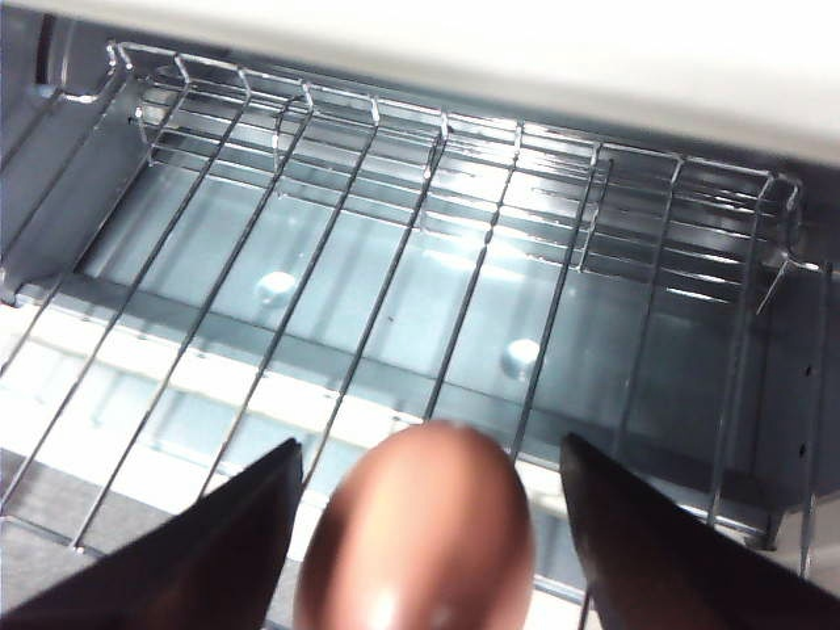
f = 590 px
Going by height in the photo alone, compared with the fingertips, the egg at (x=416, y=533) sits lower.
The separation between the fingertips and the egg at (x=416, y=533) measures 0.027 meters.
